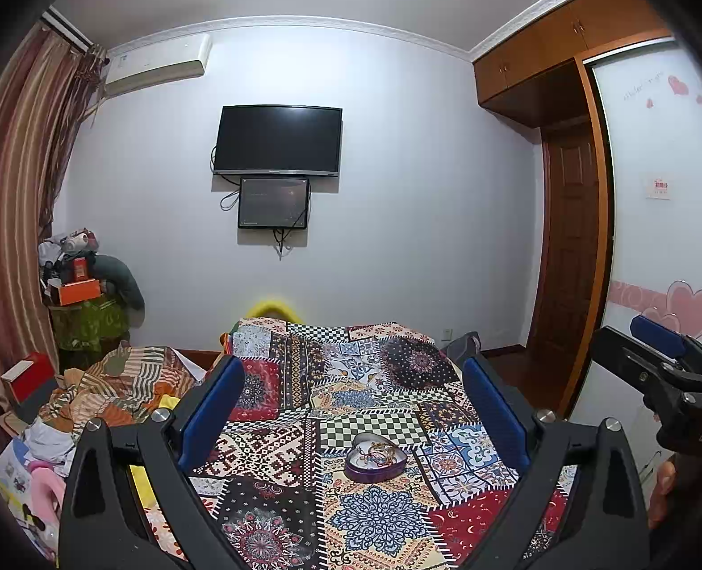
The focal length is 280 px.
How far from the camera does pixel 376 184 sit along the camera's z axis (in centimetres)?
158.8

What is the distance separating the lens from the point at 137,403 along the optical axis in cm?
67.5

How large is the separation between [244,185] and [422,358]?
4.085 ft

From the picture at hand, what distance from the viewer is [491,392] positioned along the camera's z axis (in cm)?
8.7

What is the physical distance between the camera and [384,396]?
2.176 feet

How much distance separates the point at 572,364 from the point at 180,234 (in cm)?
278.3

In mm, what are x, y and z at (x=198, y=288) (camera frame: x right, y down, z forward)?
(-924, 22, 1483)

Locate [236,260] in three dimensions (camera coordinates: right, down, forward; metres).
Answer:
(-0.674, -0.142, 1.507)

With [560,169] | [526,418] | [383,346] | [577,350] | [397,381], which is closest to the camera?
[526,418]

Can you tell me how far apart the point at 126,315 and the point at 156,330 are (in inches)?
9.72

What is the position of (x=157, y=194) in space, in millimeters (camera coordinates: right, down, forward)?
(-1190, -547, 1310)

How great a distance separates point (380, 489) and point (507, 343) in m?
2.203

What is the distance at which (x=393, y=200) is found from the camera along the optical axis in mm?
1627

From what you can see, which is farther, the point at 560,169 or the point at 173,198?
the point at 560,169

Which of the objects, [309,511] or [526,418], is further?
[309,511]

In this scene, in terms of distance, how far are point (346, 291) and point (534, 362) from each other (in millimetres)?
1685

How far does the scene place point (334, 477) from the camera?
0.355 metres

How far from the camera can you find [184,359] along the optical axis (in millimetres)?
927

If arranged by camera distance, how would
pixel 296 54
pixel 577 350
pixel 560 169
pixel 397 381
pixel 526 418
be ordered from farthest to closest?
pixel 560 169 > pixel 577 350 > pixel 296 54 > pixel 397 381 > pixel 526 418

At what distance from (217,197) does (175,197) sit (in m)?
0.287

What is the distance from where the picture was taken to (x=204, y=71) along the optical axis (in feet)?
3.890

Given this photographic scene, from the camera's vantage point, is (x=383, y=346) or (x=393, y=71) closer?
(x=383, y=346)

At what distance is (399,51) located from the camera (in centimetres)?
141.3
